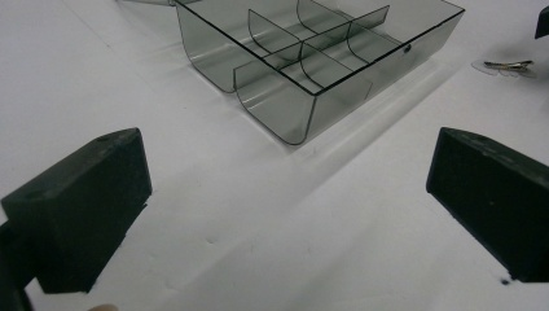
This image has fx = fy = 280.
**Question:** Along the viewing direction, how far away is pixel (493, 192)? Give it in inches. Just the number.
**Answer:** 2.5

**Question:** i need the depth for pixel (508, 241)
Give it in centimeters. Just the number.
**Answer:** 6.2

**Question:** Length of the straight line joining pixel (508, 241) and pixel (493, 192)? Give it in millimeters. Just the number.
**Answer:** 11

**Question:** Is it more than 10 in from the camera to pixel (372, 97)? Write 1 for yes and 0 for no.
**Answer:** 0

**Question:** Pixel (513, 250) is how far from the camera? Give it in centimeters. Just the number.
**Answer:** 6.1

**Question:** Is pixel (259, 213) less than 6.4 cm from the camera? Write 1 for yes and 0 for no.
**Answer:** 0

